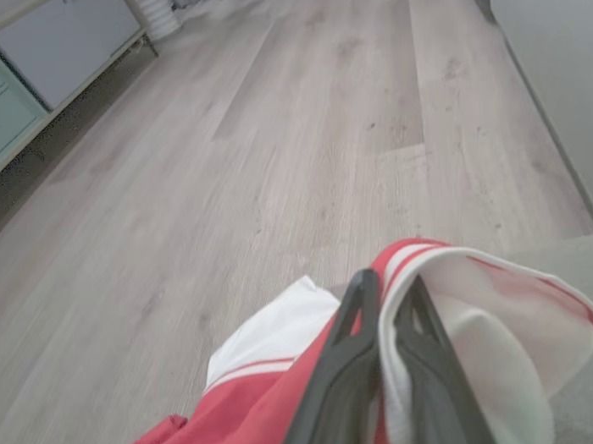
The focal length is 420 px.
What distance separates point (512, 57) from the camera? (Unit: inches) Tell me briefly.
Point (512, 57) lies at roughly 46 in from the camera.
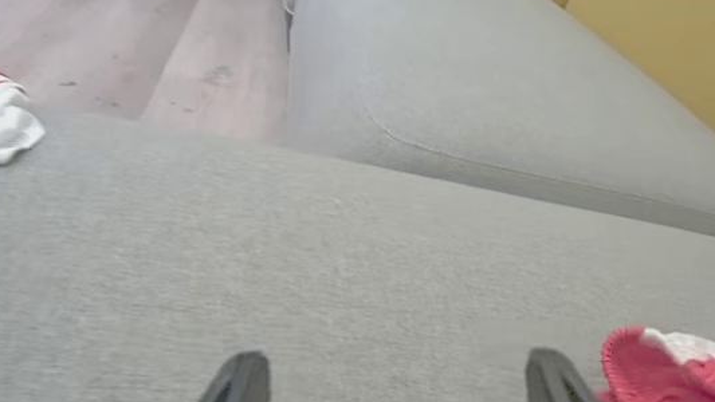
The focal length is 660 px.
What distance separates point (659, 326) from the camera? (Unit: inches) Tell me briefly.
Point (659, 326) lies at roughly 13 in from the camera.
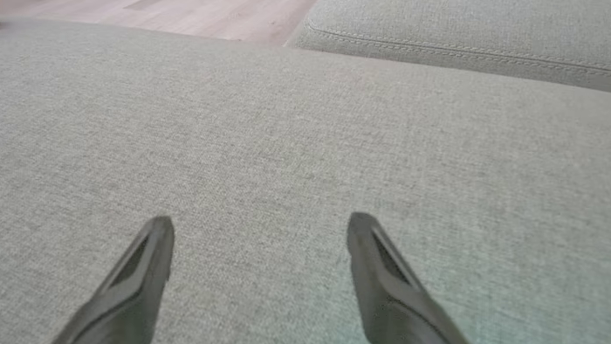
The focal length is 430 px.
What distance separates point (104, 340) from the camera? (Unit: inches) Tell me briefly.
Point (104, 340) lies at roughly 3 in from the camera.
